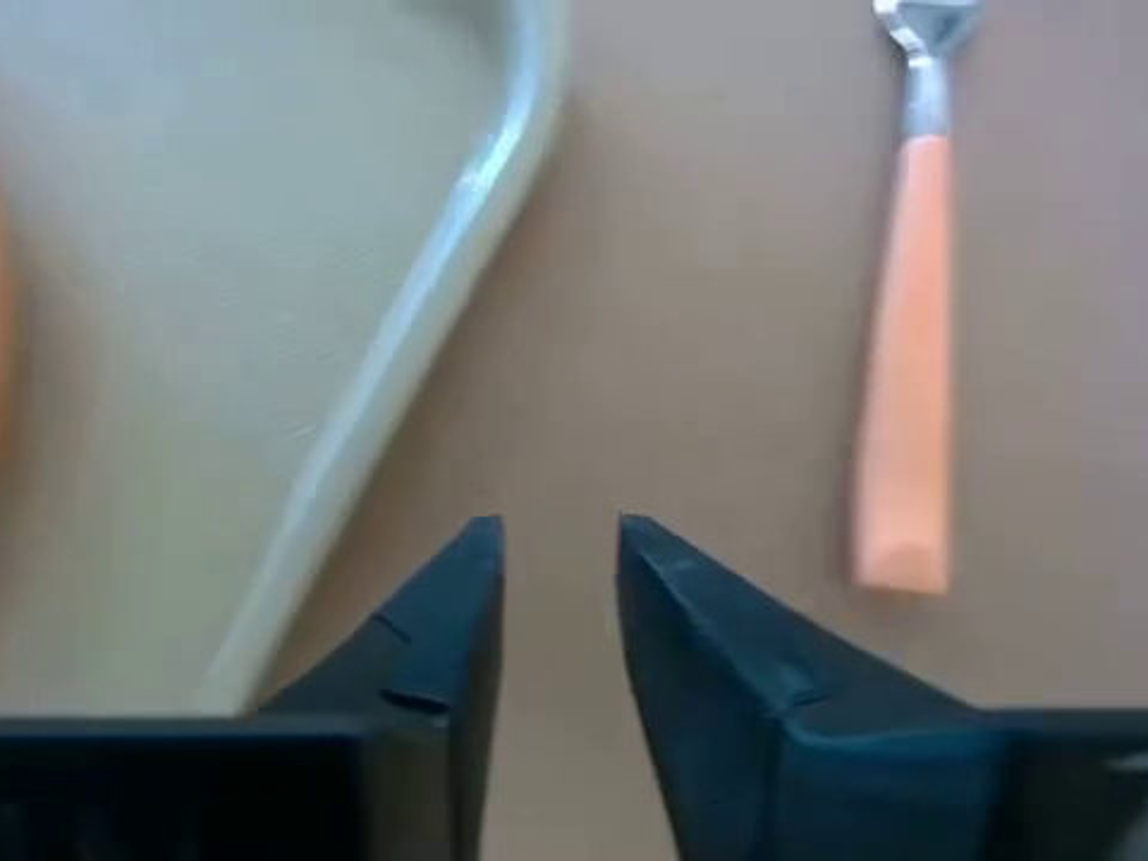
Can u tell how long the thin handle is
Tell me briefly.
The span of the thin handle along its longest direction is 0.113 m.
